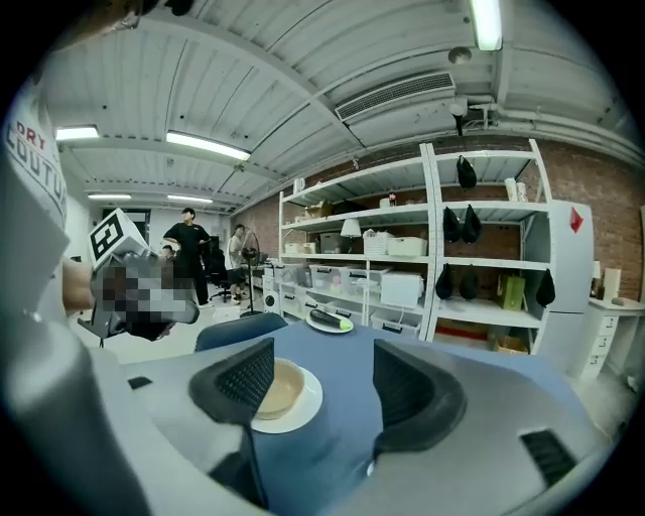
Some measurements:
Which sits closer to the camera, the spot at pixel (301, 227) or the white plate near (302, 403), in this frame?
The white plate near (302, 403)
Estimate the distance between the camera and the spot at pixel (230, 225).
509 cm
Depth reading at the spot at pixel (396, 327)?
112 cm
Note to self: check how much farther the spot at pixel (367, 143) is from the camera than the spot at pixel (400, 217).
33 cm
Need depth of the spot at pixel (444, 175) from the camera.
114 cm
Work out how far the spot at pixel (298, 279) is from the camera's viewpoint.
195 cm
